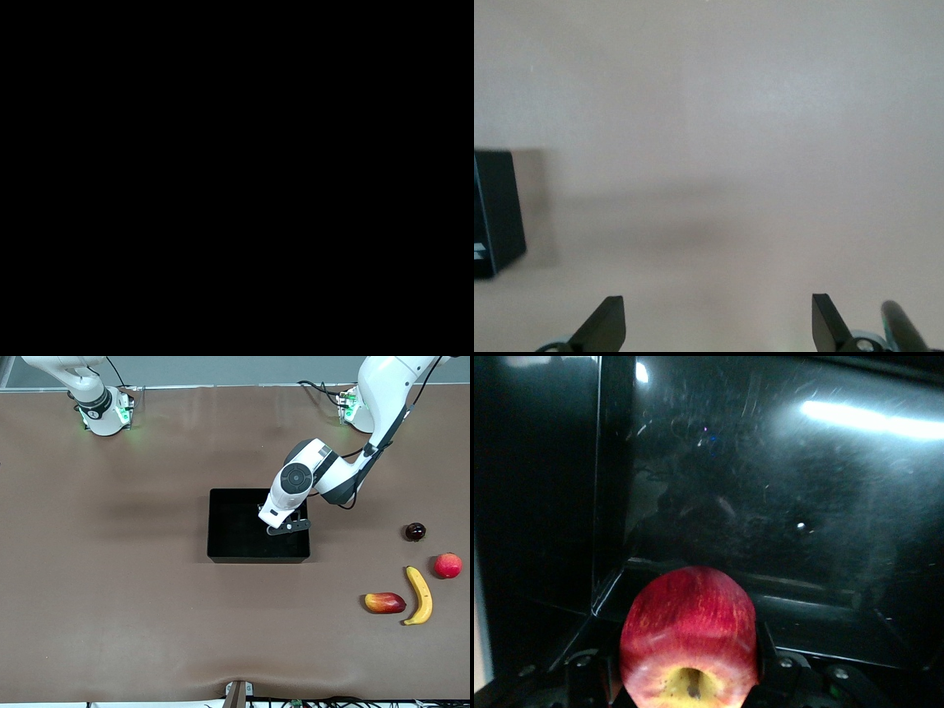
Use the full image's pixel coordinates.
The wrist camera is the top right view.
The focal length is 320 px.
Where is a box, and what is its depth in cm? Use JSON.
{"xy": [493, 211], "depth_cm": 57.3}
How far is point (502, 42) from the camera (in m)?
0.606
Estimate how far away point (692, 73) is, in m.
0.614
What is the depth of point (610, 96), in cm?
62.2
